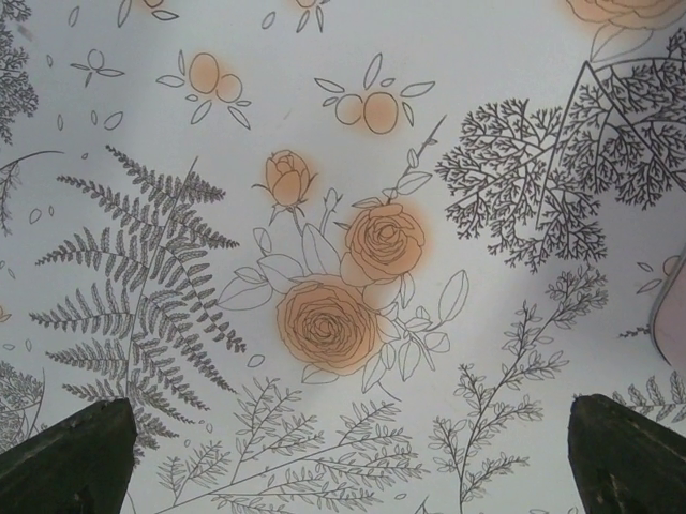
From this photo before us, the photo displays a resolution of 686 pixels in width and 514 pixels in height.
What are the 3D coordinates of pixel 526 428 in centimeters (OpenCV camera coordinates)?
(6.8, 6.4, 17.2)

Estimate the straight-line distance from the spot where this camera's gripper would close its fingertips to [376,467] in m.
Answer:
0.113

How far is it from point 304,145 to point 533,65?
0.240 ft

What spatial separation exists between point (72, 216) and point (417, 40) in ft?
0.487

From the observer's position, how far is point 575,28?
4.99 inches

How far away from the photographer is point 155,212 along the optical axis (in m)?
0.176

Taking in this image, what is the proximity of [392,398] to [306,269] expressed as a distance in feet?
0.202

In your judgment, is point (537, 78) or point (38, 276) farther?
point (38, 276)

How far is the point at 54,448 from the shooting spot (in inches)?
2.77

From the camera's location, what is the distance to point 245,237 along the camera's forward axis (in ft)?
0.562

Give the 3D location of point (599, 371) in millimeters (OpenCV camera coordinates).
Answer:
(88, 39, 158)

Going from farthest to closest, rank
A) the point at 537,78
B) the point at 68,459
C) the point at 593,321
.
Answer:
the point at 593,321 > the point at 537,78 > the point at 68,459

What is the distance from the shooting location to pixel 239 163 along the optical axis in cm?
16.2

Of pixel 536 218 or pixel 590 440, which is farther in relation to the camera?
pixel 536 218

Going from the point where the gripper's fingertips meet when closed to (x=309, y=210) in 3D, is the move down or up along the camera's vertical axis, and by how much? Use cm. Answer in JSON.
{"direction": "up", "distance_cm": 5.0}

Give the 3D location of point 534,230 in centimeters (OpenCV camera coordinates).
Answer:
(6.1, -0.8, 14.7)

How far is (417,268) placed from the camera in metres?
0.161

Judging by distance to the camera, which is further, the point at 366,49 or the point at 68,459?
the point at 366,49

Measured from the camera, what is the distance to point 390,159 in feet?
0.492

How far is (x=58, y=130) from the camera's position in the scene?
0.570ft

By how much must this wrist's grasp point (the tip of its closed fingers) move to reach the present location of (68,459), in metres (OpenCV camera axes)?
(-0.045, -0.002, -0.022)

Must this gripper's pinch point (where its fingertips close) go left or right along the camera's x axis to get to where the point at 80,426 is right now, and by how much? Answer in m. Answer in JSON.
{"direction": "left", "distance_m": 0.046}

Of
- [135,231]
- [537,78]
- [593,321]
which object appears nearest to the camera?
[537,78]

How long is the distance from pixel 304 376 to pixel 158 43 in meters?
0.133

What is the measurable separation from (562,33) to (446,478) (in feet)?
0.540

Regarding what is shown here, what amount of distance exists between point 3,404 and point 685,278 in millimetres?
301

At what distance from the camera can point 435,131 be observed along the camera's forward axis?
0.144m
